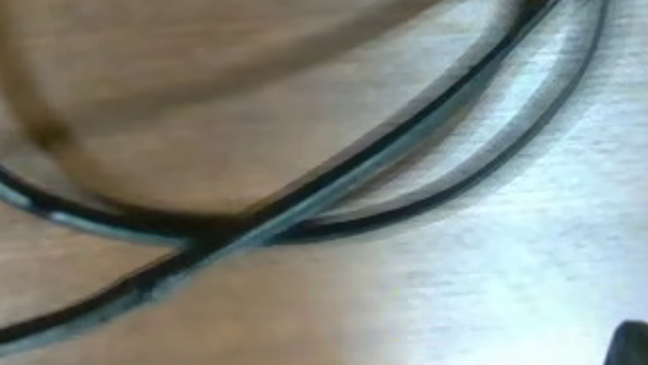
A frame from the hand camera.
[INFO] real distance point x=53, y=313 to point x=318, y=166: 8 cm.
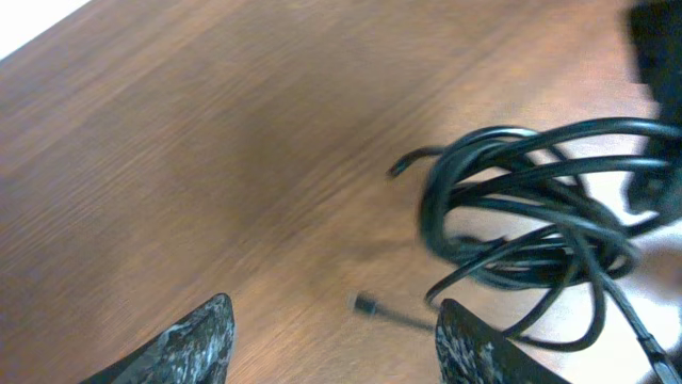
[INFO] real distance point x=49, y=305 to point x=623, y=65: 68 cm.
